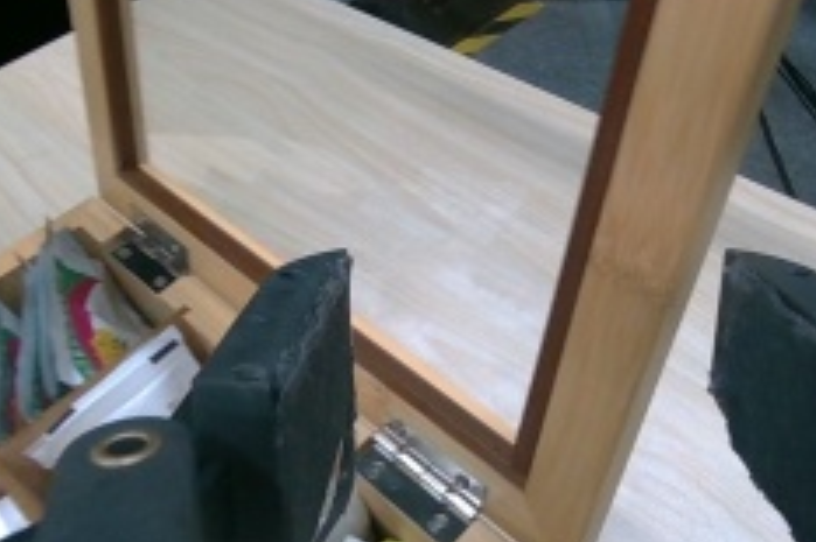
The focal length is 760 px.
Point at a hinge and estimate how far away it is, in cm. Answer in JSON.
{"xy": [415, 473], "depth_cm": 20.9}
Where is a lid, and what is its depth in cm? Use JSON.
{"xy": [313, 124], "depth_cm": 20.7}
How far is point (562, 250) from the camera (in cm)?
16.5
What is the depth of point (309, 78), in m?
0.201
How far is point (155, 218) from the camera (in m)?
0.272
